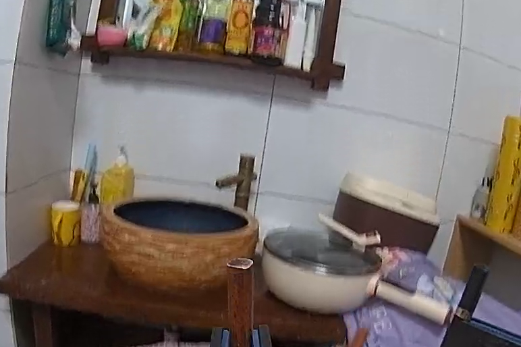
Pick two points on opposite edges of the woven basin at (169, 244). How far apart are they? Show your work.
Real span ~ 34.7 cm
Edges: (101, 240), (253, 250)
Span in pixels = sqrt((253 - 101)**2 + (250 - 240)**2) = 152 px
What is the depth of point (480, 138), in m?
1.22
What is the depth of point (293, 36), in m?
1.05
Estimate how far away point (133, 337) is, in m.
1.04
